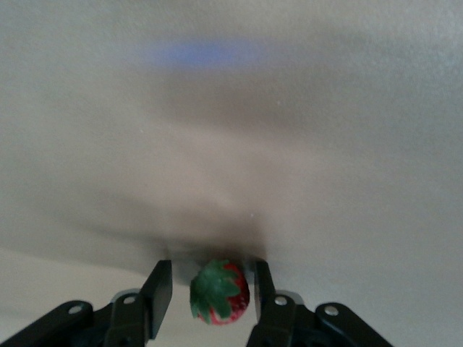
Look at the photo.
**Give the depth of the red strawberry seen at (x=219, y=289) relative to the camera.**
About 13.5 centimetres from the camera.

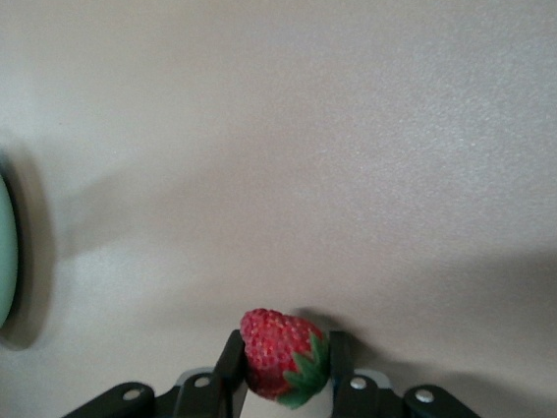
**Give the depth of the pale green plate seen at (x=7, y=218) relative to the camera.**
About 28.5 centimetres from the camera.

